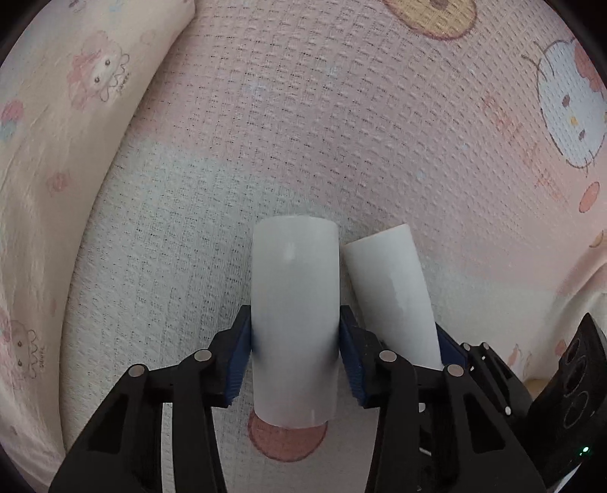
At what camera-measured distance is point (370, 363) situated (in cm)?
7.5

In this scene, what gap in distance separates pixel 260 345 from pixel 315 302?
0.03 meters

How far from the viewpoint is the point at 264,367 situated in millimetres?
94

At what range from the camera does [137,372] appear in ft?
0.20

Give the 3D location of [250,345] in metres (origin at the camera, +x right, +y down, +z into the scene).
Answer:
(-0.024, 0.043, 0.100)

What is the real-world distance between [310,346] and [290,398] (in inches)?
1.07

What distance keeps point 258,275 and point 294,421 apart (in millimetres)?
72

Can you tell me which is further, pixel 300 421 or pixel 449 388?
pixel 300 421

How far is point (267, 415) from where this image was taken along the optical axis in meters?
0.09

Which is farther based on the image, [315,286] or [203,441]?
[315,286]

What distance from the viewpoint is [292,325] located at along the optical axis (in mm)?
94

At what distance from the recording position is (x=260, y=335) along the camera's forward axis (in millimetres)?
96

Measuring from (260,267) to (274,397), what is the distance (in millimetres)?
61

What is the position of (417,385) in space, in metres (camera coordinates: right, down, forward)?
(0.037, 0.043, 0.059)

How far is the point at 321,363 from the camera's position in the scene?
0.10m

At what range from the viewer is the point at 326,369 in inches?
3.78

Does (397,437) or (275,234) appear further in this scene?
(275,234)
